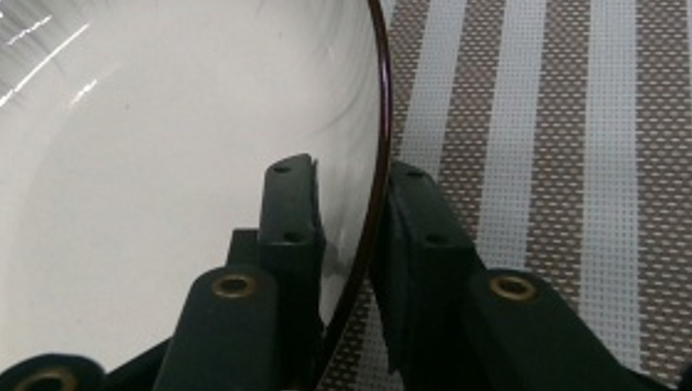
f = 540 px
The surface at (x=562, y=21) or the surface at (x=547, y=196), which one's closer?
the surface at (x=547, y=196)

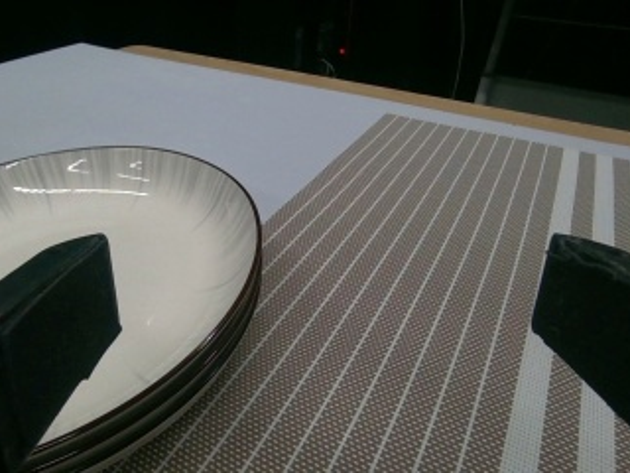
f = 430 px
The surface at (x=227, y=436) or the surface at (x=357, y=26), which one's closer?
the surface at (x=227, y=436)

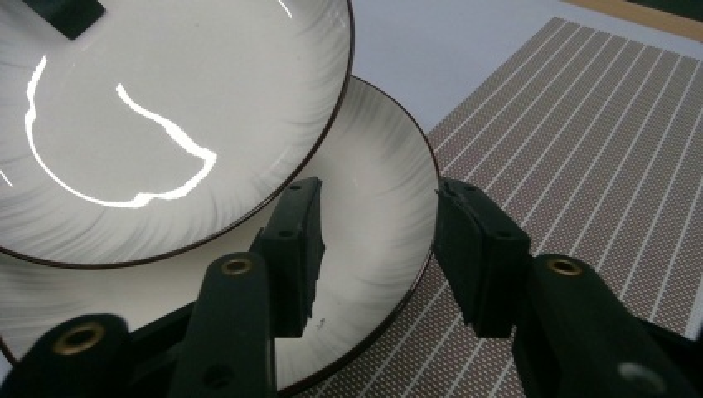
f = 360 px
The surface at (x=569, y=161) or the surface at (x=146, y=125), which one's closer?
the surface at (x=146, y=125)

